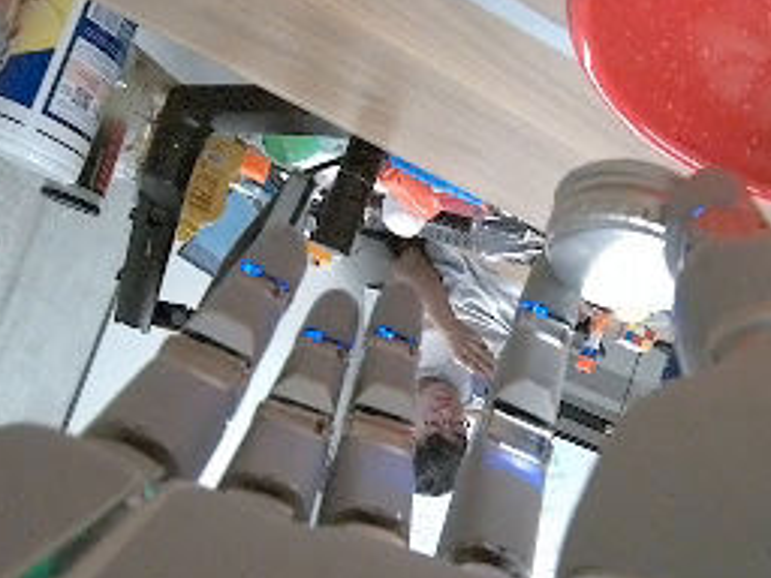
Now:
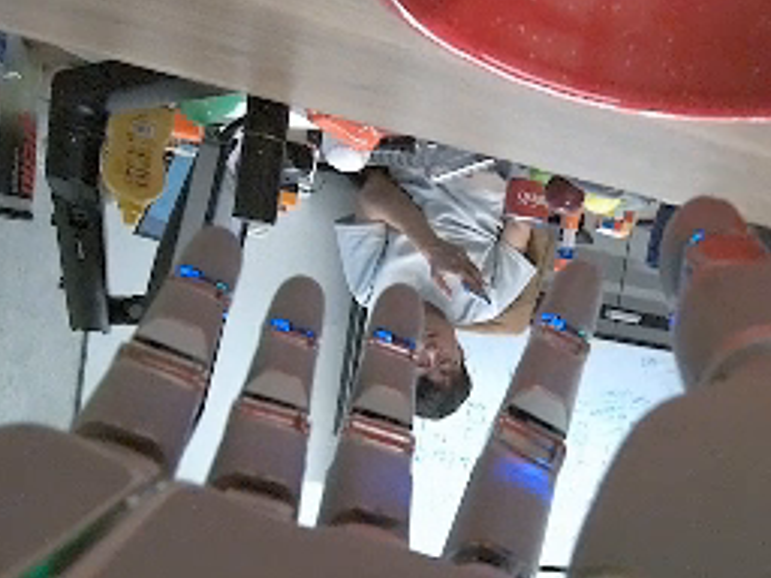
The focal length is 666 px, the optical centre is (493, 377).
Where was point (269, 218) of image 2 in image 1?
[342, 242]
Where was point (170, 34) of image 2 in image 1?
[315, 68]
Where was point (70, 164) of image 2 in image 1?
[167, 166]
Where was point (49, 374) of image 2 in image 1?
[53, 372]
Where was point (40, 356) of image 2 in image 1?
[51, 351]
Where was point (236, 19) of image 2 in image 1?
[383, 65]
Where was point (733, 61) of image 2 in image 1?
out of view
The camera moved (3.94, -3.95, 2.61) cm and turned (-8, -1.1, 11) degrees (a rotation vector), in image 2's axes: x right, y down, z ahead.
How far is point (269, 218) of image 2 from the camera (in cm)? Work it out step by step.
In image 1: (342, 242)
Lens distortion: small, but non-square pixels can throw off triangulation
Depth by eye ~ 55.9 cm
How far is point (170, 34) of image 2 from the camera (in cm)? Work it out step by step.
In image 1: (315, 68)
Lens distortion: small, but non-square pixels can throw off triangulation
Depth by eye ~ 39.4 cm
